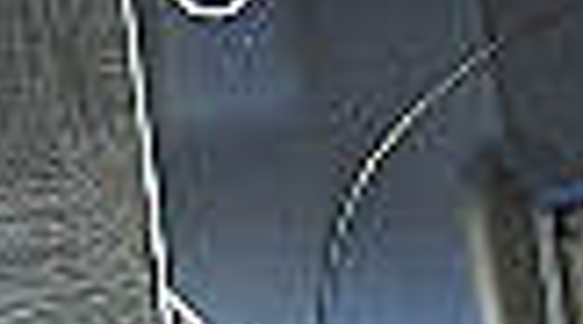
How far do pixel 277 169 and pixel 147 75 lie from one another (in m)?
0.095

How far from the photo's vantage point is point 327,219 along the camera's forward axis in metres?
0.399

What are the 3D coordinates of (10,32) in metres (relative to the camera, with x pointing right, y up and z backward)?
(-0.264, 0.122, -0.691)

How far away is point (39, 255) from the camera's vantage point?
2.214 feet

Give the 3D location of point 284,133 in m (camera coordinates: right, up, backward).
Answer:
(-0.003, 0.017, -0.410)

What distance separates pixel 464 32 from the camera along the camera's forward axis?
0.430 meters

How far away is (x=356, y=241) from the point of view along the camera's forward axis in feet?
1.301

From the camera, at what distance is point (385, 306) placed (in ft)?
1.268

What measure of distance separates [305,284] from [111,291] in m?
0.345

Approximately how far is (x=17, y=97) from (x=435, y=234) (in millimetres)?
465

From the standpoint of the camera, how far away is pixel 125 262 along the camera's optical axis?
2.227 feet

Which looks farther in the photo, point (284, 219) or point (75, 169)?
point (75, 169)

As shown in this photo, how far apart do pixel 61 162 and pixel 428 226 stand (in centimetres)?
42.1

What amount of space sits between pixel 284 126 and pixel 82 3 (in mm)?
372

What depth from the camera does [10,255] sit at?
2.210 feet

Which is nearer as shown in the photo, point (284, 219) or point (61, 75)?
point (284, 219)

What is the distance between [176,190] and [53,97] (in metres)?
0.339

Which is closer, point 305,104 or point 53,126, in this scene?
point 305,104

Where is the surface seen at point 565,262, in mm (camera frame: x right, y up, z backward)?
(160, -59, -357)

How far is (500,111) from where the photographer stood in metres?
0.418

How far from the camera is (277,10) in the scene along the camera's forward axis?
1.399ft
